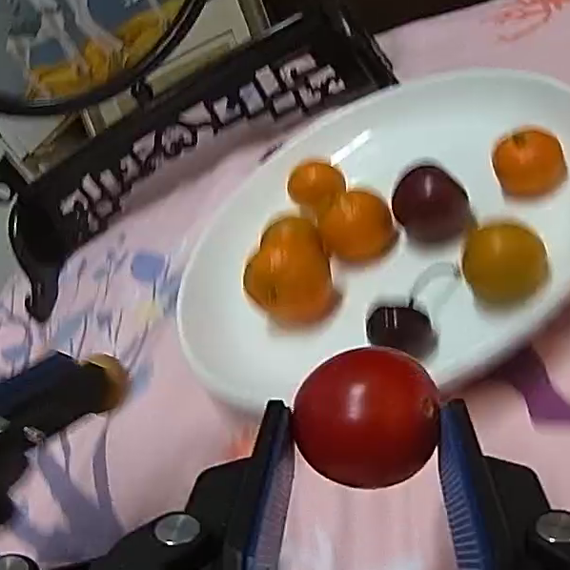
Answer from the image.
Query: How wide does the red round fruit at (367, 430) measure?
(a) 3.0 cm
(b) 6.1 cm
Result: a
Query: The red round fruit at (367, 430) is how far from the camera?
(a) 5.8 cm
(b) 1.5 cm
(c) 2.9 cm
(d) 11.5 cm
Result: d
